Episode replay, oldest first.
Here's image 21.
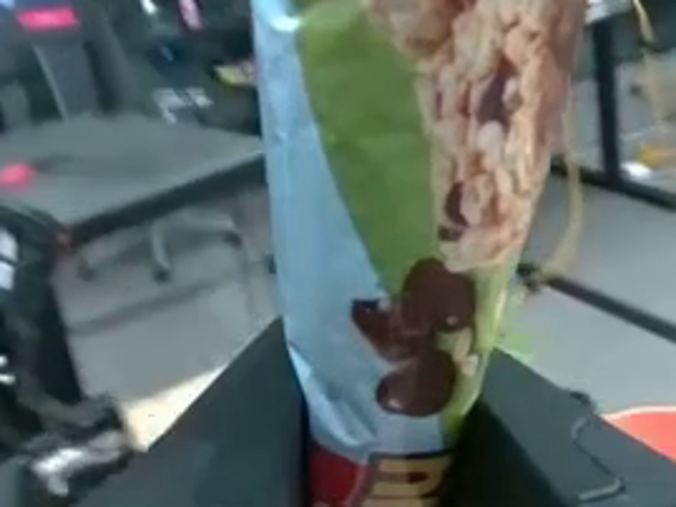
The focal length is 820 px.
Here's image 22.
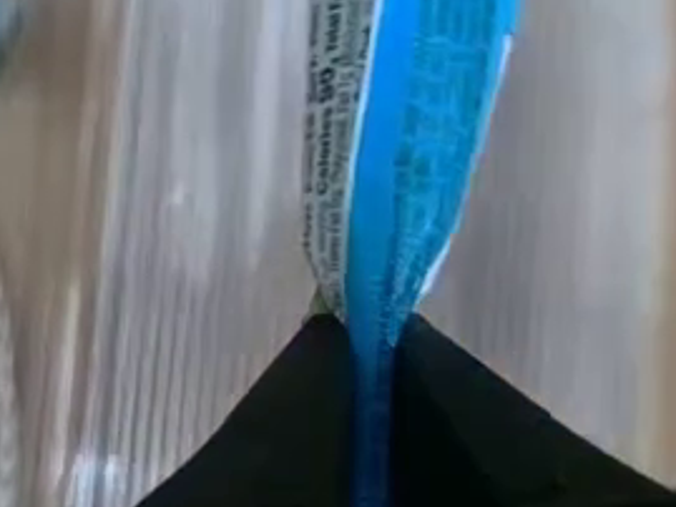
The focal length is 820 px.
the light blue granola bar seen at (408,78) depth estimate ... 0.1 m.
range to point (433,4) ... 0.1 m.
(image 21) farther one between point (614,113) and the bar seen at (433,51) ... Point (614,113).
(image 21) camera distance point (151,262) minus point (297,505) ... 3.1 m.
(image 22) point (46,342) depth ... 0.2 m.
